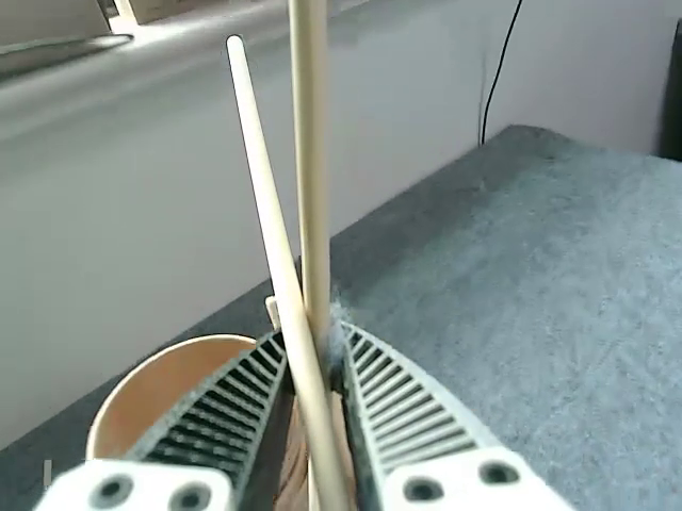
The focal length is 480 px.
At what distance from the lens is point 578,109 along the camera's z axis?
2.724 ft

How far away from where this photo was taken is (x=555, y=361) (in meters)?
0.374

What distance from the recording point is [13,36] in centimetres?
31.1

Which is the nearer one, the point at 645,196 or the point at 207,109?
the point at 207,109

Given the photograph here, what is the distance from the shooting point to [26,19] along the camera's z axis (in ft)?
1.022

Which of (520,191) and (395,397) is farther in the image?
(520,191)

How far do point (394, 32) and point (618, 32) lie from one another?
546 millimetres

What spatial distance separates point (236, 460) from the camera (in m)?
0.084

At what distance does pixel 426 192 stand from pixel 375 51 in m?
0.183

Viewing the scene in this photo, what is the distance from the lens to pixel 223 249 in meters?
0.478

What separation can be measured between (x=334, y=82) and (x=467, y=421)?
17.67 inches

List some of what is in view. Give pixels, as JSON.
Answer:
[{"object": "brown cup", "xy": [161, 389]}]

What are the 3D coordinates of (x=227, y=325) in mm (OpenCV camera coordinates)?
(-114, 71, 480)

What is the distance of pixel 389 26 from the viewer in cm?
50.6

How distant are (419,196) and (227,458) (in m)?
0.542

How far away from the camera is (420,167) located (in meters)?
0.625

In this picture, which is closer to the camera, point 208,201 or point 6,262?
point 6,262

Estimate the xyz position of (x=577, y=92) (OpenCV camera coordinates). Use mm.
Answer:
(394, -272, 809)
